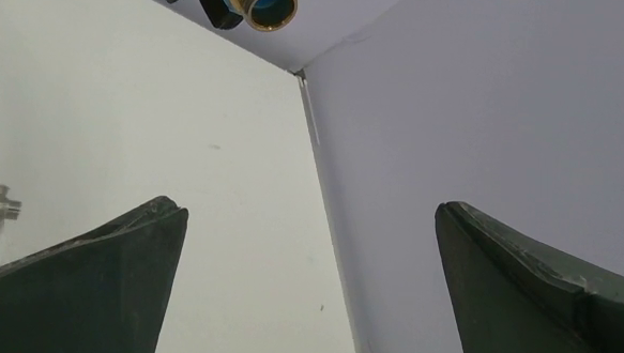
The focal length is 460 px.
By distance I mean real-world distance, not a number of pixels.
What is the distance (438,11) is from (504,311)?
901 millimetres

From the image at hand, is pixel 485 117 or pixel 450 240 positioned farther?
pixel 485 117

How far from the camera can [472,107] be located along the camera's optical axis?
31.66 inches

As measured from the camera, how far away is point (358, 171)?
94.2 centimetres

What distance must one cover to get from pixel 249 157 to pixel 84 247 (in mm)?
724

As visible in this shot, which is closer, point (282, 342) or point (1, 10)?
point (1, 10)

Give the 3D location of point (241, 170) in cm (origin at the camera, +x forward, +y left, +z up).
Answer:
(78.6, 11.9, 1.1)

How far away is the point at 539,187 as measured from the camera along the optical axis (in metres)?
0.70

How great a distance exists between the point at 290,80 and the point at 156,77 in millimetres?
367

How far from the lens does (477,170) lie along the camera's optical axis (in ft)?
2.54

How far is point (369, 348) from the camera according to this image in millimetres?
835

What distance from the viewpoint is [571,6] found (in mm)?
723

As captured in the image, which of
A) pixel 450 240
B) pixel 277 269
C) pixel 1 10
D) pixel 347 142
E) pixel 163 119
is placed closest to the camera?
pixel 450 240

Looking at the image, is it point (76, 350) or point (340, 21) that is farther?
point (340, 21)

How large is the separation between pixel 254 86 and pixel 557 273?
86.5cm

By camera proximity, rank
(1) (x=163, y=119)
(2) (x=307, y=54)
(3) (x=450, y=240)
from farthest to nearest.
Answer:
(2) (x=307, y=54) > (1) (x=163, y=119) > (3) (x=450, y=240)

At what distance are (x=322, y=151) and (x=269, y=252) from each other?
12.54 inches

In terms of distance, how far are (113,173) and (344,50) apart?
2.042 ft

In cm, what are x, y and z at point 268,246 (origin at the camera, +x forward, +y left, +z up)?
(76.1, 7.1, -11.3)

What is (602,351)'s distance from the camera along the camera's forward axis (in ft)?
0.21

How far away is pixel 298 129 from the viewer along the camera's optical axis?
970 millimetres

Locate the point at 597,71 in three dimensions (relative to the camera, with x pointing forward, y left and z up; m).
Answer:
(0.679, -0.433, 0.159)

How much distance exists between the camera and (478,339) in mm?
111
